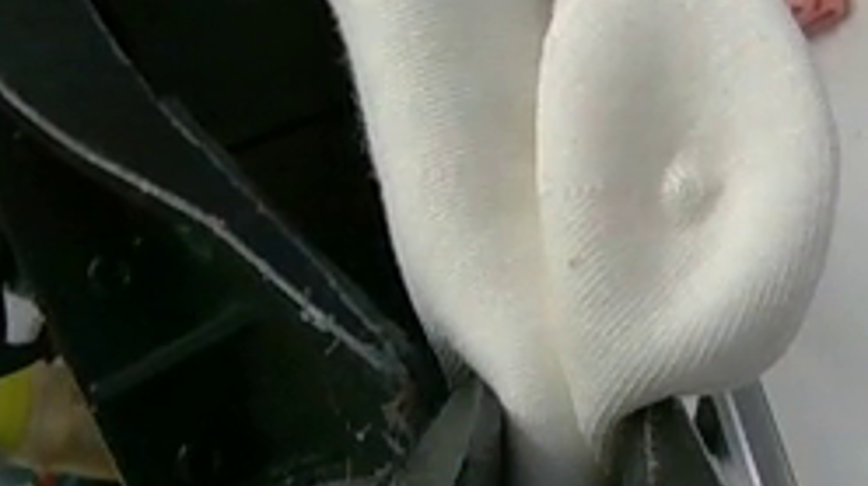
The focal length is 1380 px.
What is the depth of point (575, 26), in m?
0.140
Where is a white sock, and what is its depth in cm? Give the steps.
Pixel: (687, 159)
Edge pixels: (537, 153), (834, 153)
Size in the image = 834 - 537 = 297 px
Actual size ≈ 3.0 cm
Depth = focal length · actual size / size in the image = 1380 · 3.0 / 297 = 13.9 cm
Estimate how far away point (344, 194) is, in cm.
22.2
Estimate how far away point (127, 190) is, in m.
0.175
